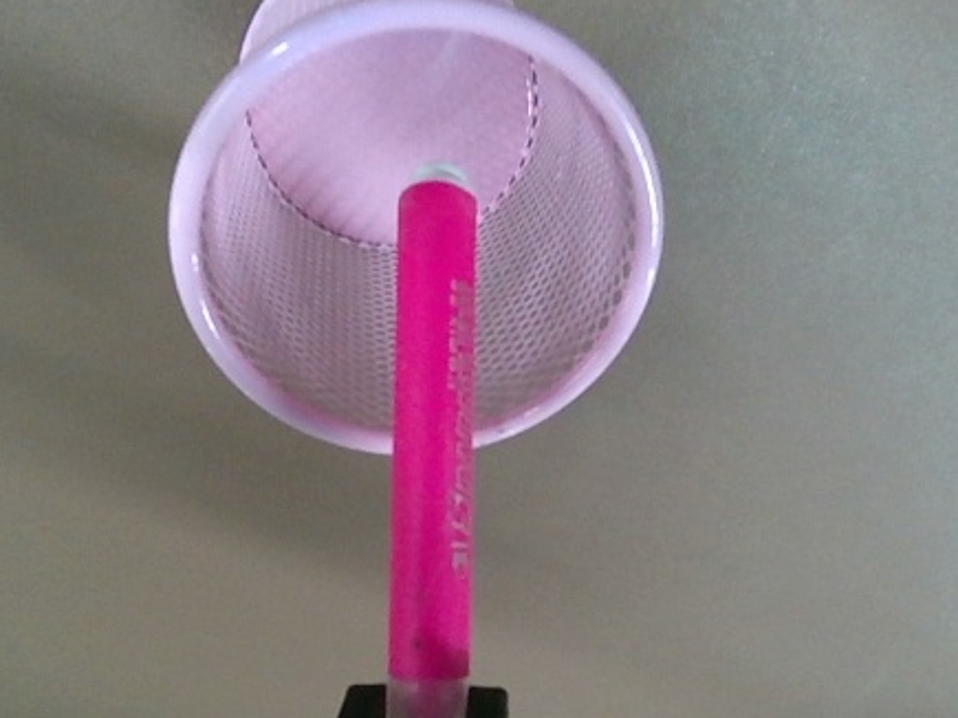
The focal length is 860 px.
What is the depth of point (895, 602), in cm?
40.4
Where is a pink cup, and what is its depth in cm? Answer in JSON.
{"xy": [241, 285], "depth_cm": 18.1}
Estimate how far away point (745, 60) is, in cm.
23.4
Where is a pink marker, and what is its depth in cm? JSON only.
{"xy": [439, 483], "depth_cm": 14.7}
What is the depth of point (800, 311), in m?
0.290
